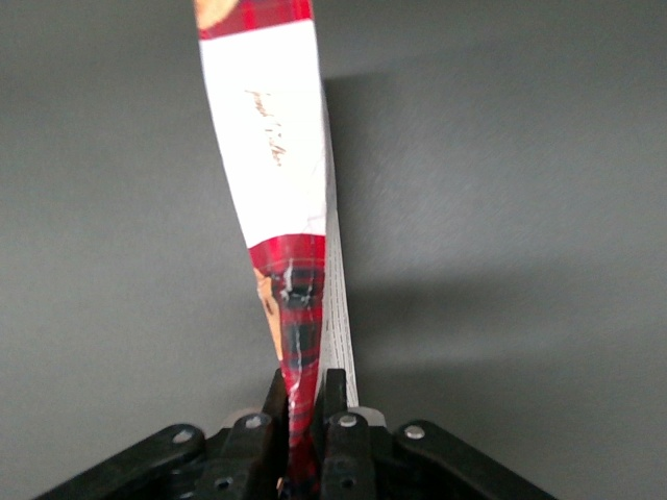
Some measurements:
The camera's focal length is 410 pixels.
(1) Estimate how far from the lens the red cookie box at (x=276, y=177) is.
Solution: About 102 millimeters.
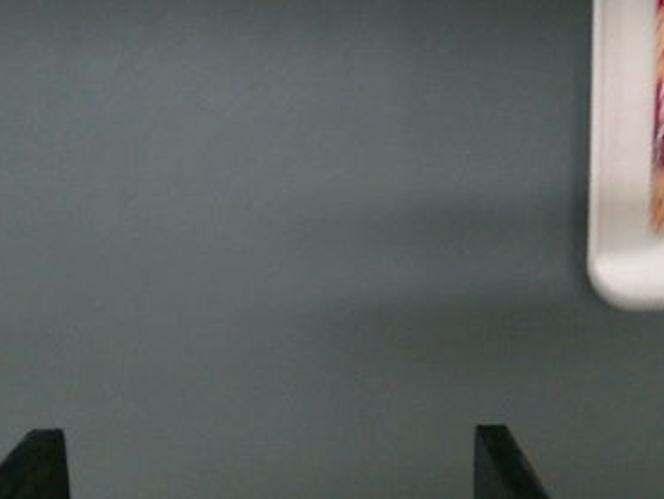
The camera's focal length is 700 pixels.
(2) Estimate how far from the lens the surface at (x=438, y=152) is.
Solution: About 489 millimeters.
